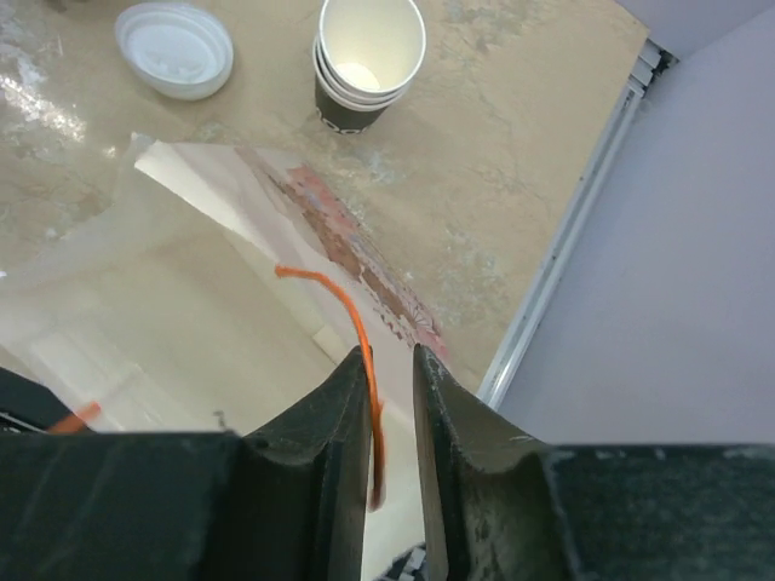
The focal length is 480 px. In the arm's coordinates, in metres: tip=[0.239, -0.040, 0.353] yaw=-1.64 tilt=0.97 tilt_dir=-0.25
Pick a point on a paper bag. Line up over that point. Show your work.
Paper bag: at (240, 329)
Spot straight below the gripper: (310, 338)
Offset right in the image ≈ -0.068 m
Offset up in the image ≈ 0.008 m
Image right, in the arm's axes = (cos(yaw), sin(yaw)) = (cos(-1.64), sin(-1.64)) = (-0.069, -0.998)
Image up, in the arm's axes = (-sin(yaw), cos(yaw)) = (0.998, -0.069)
Move = offset right × image right + offset up × image up = -0.068 × (-0.069, -0.998) + 0.008 × (0.998, -0.069) = (0.013, 0.067) m
New position = tip + move = (0.239, -0.040) + (0.013, 0.067) = (0.252, 0.027) m
Length of the move = √(0.013² + 0.067²) = 0.068 m
Lined up already (within 0.02 m)? 0.068 ≥ 0.02, so no
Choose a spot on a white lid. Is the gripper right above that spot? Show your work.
White lid: at (176, 42)
Spot straight below the gripper: (310, 338)
Offset right in the image ≈ -0.132 m
Offset up in the image ≈ 0.278 m
Image right, in the arm's axes = (cos(yaw), sin(yaw)) = (cos(-1.64), sin(-1.64)) = (-0.069, -0.998)
Image up, in the arm's axes = (-sin(yaw), cos(yaw)) = (0.998, -0.069)
Move = offset right × image right + offset up × image up = -0.132 × (-0.069, -0.998) + 0.278 × (0.998, -0.069) = (0.287, 0.113) m
New position = tip + move = (0.239, -0.040) + (0.287, 0.113) = (0.526, 0.073) m
Length of the move = √(0.287² + 0.113²) = 0.308 m
Lined up (within 0.02 m)? 0.308 ≥ 0.02, so no
